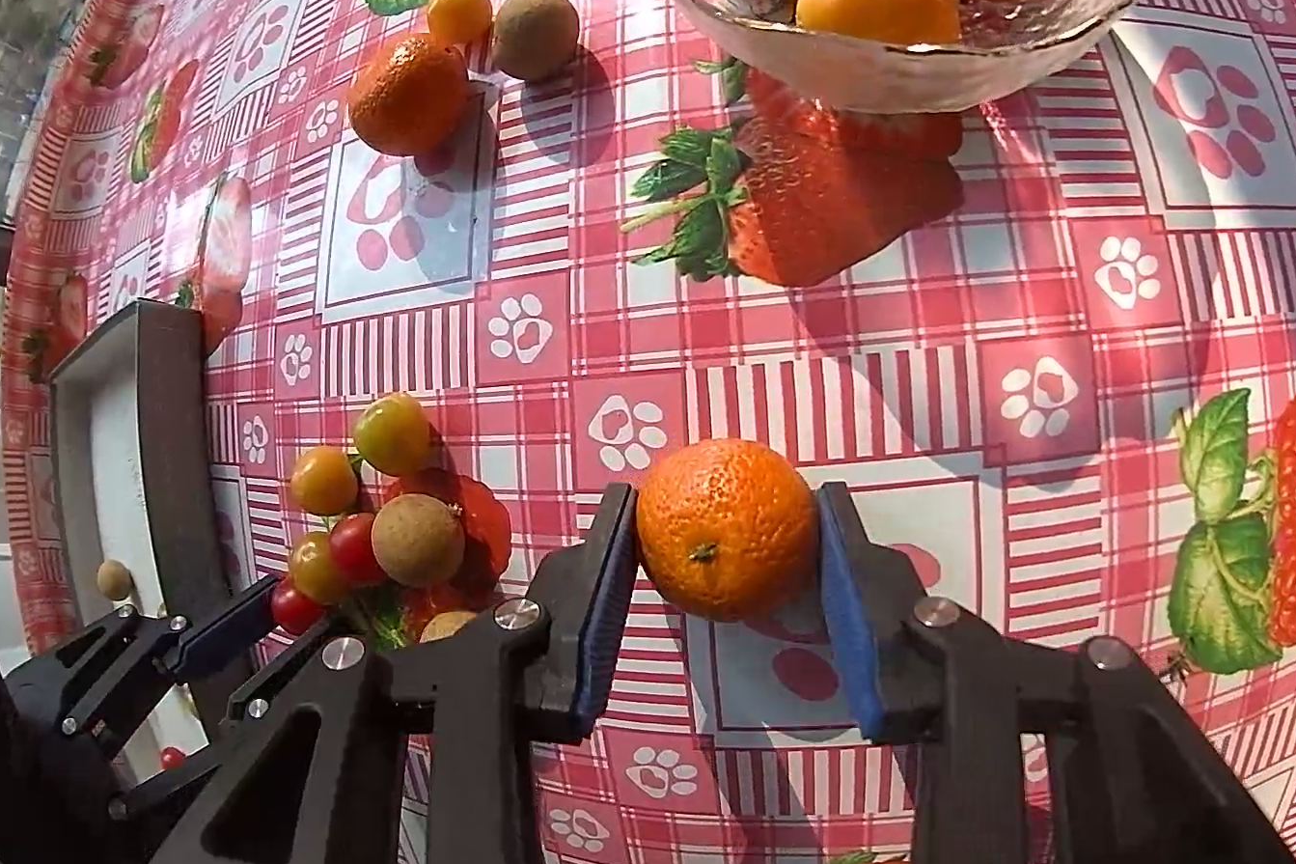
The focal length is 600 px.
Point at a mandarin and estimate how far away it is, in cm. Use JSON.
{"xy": [727, 524], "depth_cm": 10.0}
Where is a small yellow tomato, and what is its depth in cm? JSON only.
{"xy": [458, 14], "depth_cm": 14.8}
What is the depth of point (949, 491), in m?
0.123
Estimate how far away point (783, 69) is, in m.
0.109
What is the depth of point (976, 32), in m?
0.127
